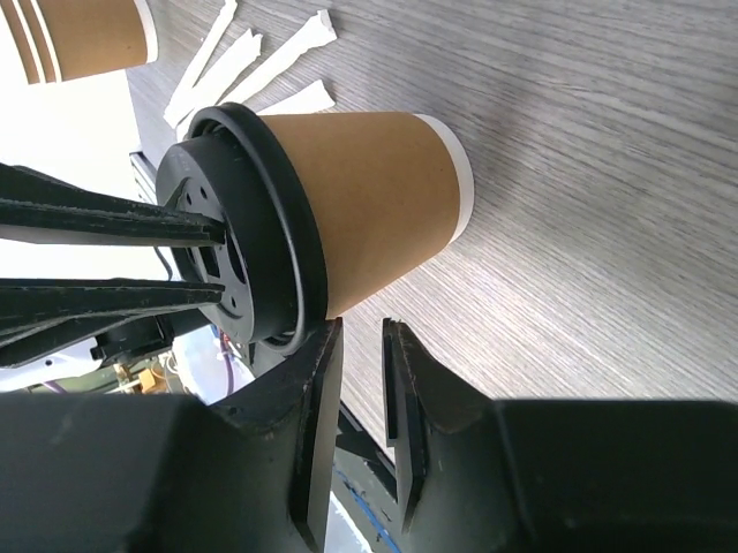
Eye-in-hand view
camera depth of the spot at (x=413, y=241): 0.16 m
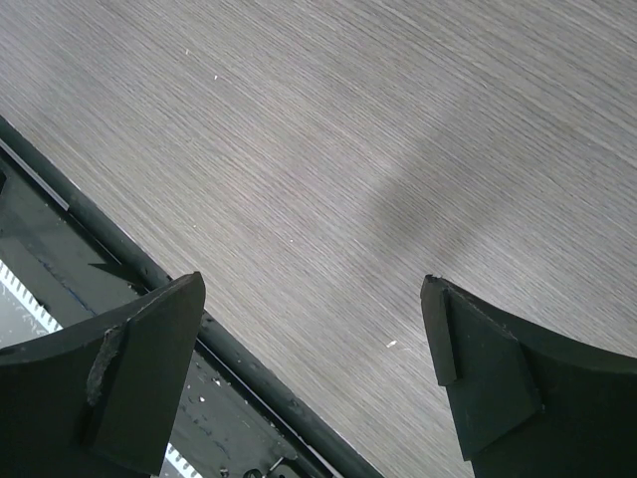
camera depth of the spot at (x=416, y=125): 0.27 m
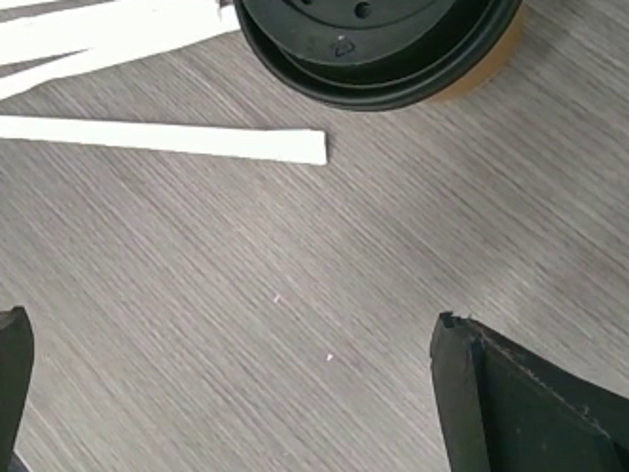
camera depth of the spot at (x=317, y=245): 0.32 m
